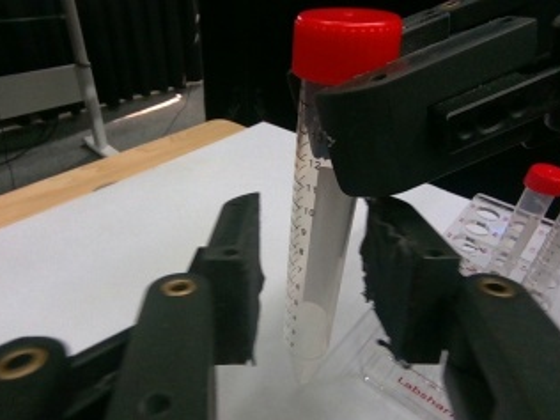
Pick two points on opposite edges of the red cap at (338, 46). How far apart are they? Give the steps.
True span ≈ 2.2 cm
Edge pixels: (293, 46), (399, 46)
Apparent span = 399 - 293 = 106 px
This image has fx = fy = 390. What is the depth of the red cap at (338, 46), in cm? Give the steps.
Distance = focal length · true span / apparent span = 390 · 2.2 / 106 = 8.1 cm
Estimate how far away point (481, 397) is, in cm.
6.4
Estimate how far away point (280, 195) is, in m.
0.425
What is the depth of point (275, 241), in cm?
36.0
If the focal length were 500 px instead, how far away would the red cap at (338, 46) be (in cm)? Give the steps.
Distance = focal length · true span / apparent span = 500 · 2.2 / 106 = 10.4 cm
